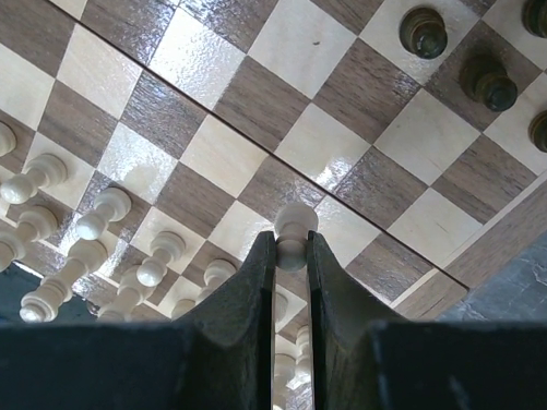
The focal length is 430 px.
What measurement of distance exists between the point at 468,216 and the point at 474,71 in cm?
6.5

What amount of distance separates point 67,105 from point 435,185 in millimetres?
161

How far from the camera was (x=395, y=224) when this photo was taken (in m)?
0.187

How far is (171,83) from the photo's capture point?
0.568 ft

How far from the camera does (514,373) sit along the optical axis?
32 millimetres

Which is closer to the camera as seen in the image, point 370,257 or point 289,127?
point 289,127

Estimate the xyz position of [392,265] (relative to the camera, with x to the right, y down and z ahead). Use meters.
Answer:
(0.056, 0.028, 0.198)

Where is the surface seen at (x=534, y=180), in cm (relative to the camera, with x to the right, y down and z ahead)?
(10.5, -1.0, 16.5)

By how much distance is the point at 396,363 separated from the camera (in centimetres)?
3.5

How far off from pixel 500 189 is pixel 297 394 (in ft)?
0.558

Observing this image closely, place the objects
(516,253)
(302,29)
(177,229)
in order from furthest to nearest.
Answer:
(177,229), (516,253), (302,29)

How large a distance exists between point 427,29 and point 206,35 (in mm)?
81

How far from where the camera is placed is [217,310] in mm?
84

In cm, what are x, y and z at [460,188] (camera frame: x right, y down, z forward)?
(7.8, -0.7, 17.3)

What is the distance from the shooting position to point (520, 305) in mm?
228

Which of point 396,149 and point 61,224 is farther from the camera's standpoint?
point 61,224

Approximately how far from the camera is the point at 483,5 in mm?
138

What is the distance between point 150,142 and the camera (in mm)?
189

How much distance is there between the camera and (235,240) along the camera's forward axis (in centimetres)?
20.8

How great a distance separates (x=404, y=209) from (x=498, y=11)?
0.084m

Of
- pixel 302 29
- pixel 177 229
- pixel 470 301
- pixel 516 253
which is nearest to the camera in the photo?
pixel 302 29

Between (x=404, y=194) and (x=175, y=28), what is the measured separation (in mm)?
114

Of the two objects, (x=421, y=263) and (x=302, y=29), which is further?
(x=421, y=263)
